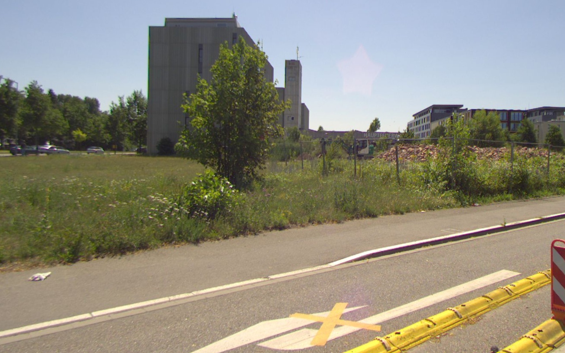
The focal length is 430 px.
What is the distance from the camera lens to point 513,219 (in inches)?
373

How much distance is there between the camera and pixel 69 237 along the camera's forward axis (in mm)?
6631

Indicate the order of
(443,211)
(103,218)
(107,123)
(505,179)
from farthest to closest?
(107,123) → (505,179) → (443,211) → (103,218)

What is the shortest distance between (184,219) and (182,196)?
31.9 inches

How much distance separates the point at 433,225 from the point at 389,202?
1988 mm

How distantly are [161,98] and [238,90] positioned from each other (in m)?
69.9

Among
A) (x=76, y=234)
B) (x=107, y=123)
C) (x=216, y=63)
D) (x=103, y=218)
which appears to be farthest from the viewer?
(x=107, y=123)

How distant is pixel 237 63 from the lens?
15.1 meters

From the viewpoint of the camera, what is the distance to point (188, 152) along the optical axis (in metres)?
15.3

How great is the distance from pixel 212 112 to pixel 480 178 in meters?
9.44

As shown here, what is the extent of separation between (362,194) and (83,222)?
290 inches

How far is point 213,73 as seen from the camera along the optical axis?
15893 mm

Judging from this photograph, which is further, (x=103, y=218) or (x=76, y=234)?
(x=103, y=218)

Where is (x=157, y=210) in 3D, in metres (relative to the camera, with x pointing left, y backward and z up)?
(2.18, -7.83, -0.58)

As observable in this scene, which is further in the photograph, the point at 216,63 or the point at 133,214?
the point at 216,63

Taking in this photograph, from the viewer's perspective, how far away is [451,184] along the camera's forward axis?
12.8 metres

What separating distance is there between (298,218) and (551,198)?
34.2 feet

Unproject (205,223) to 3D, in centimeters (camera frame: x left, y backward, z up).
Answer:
(133, -773, -79)

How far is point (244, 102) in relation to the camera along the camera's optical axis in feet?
51.2

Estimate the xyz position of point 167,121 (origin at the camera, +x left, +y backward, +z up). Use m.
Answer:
(21.39, -82.12, 9.93)

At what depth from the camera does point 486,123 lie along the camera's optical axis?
214 feet

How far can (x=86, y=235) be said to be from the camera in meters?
6.42
